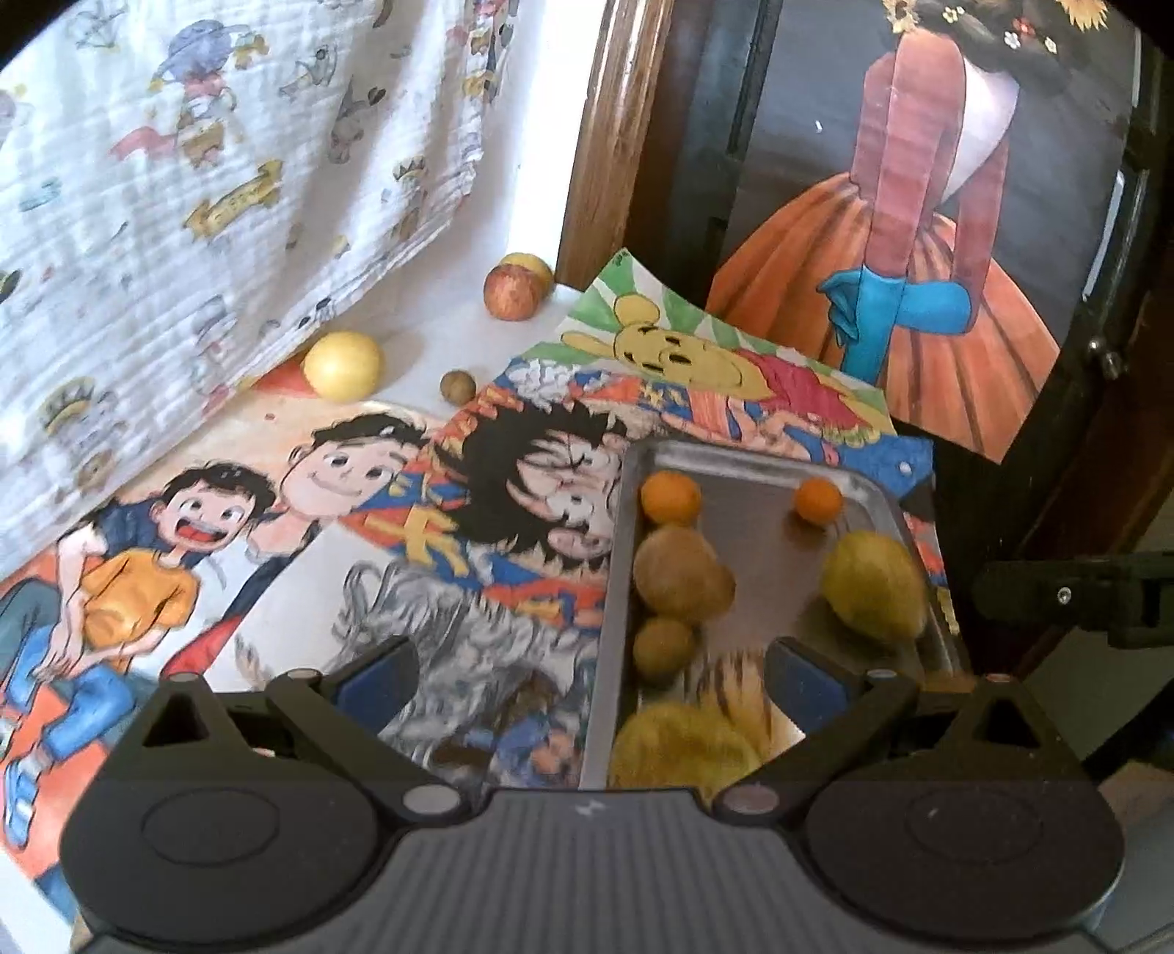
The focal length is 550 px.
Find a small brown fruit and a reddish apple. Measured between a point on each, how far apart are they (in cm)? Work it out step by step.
Small brown fruit: at (662, 644), depth ≈ 23.3 cm
Reddish apple: at (512, 292), depth ≈ 52.3 cm
Gap across the image ≈ 30.3 cm
Depth gap = 52.3 − 23.3 = 29.0 cm
Straight-line distance = √(gap across the image² + depth gap²) = √(30.3² + 29.0²) = 41.9 cm
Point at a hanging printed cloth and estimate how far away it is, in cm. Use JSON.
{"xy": [184, 184], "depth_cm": 17.9}
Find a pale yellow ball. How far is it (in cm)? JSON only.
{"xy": [343, 365], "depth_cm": 34.8}
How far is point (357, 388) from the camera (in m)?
0.362
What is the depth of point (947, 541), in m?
0.884
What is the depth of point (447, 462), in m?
0.338
